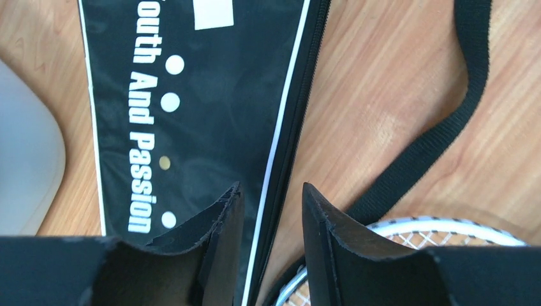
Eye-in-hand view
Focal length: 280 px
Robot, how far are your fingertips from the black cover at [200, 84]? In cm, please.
7.9 cm.
